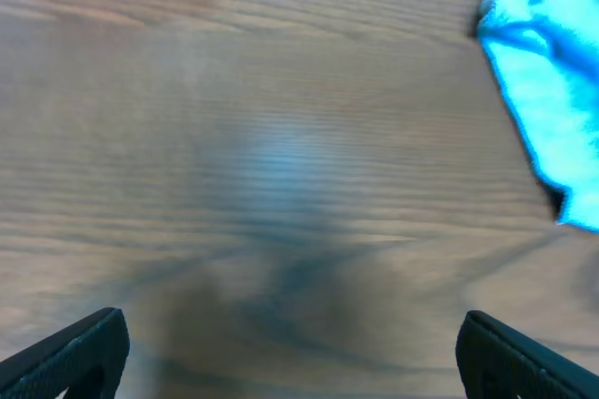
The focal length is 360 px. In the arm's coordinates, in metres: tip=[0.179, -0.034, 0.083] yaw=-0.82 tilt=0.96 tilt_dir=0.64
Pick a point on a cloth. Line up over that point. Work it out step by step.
Cloth: pixel (560, 44)
Spot straight below the gripper: (255, 358)
Gap right in the image ≈ 0.257 m
Gap up in the image ≈ 0.261 m
Image right, in the arm's axes = (cos(yaw), sin(yaw)) = (cos(-0.82), sin(-0.82)) = (0.682, -0.731)
Image up, in the arm's axes = (-sin(yaw), cos(yaw)) = (0.731, 0.682)
Move = gap right · image right + gap up · image up = 0.257 · (0.682, -0.731) + 0.261 · (0.731, 0.682) = (0.366, -0.010) m
Goal = tip + move = (0.179, -0.034) + (0.366, -0.010) = (0.545, -0.044) m
Distance to move = √(0.366² + (-0.010)²) = 0.366 m
Already lined up (within 0.02 m)? 0.366 ≥ 0.02, so no
